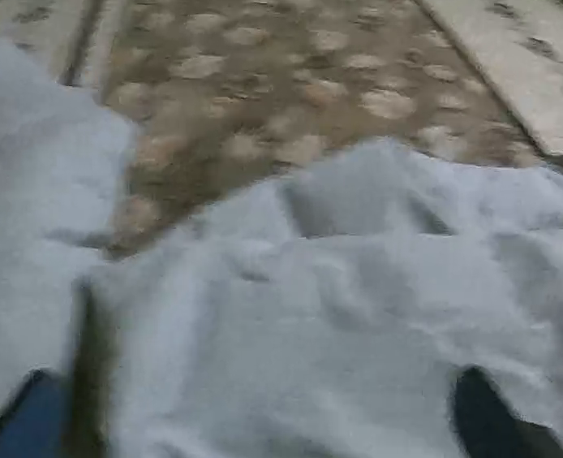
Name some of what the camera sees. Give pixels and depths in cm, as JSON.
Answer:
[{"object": "white garment", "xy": [335, 369], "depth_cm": 17.1}]

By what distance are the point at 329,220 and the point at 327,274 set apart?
0.07 m

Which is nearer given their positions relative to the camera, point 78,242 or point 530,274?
point 530,274

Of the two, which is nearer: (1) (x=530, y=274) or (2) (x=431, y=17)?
(1) (x=530, y=274)

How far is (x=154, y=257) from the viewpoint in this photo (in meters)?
0.21

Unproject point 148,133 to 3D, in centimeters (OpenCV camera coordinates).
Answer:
(-11.0, -7.9, 40.0)

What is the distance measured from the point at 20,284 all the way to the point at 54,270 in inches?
0.79

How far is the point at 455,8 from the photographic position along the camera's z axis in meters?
0.61

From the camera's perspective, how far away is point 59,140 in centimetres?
26.2

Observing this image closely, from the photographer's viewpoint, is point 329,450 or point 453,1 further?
point 453,1

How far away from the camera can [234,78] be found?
1.474 ft

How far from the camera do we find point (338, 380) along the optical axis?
0.17m

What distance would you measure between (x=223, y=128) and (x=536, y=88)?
0.35 m

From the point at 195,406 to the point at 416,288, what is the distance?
100mm

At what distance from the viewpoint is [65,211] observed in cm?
23.5

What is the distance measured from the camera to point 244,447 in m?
0.15

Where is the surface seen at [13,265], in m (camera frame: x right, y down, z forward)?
(-0.118, 0.016, 0.199)

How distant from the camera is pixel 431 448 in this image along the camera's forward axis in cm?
14.8
